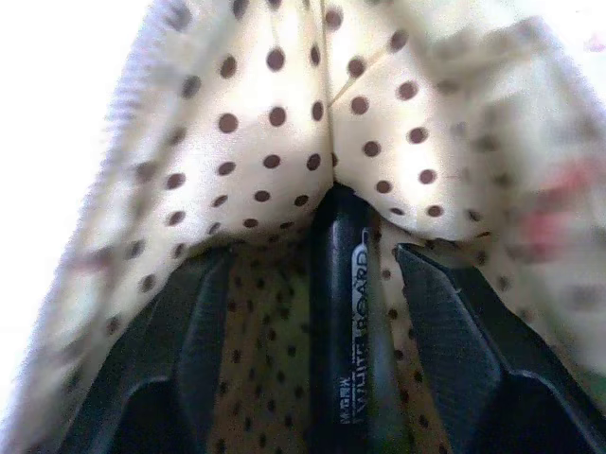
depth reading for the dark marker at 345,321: 10 cm
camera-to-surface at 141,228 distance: 7 cm
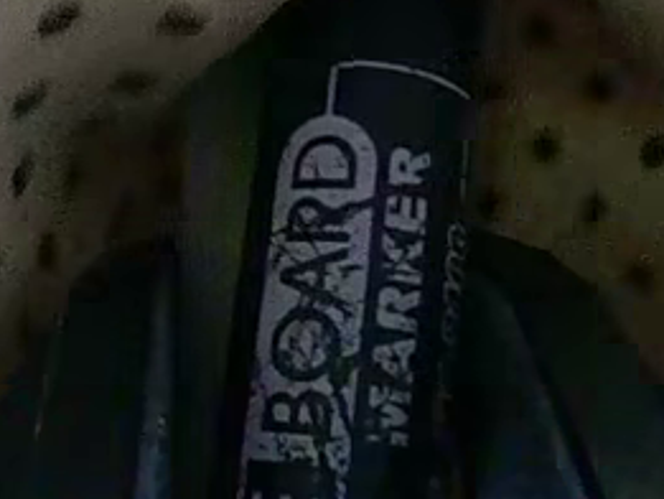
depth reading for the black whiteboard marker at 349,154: 9 cm
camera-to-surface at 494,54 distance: 10 cm
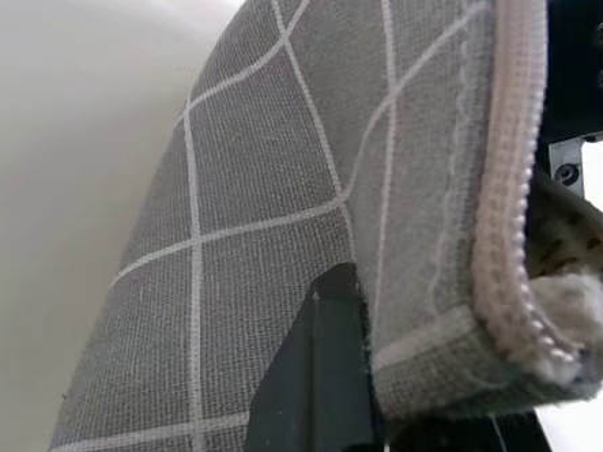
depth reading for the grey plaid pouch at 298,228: 11 cm
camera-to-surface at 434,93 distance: 7 cm
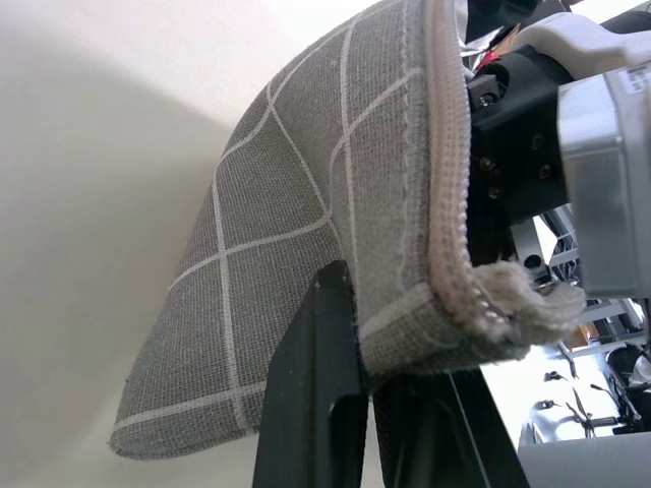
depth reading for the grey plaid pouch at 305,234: 11 cm
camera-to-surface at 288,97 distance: 13 cm
